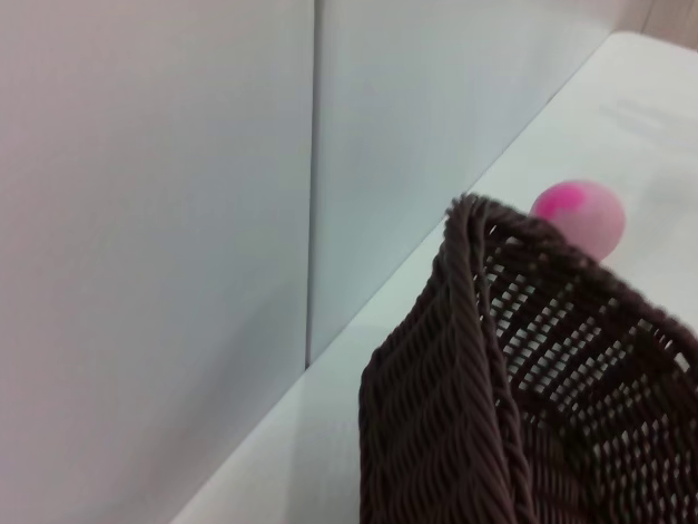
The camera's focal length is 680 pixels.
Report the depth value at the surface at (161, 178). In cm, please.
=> Somewhere near 23.0 cm.
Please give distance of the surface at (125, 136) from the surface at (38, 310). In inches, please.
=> 2.3 in or so.
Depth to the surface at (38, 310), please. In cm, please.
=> About 20.7 cm.
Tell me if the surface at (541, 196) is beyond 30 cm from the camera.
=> Yes
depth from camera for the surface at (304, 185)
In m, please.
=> 0.317 m or so.
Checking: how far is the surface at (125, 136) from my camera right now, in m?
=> 0.207 m.
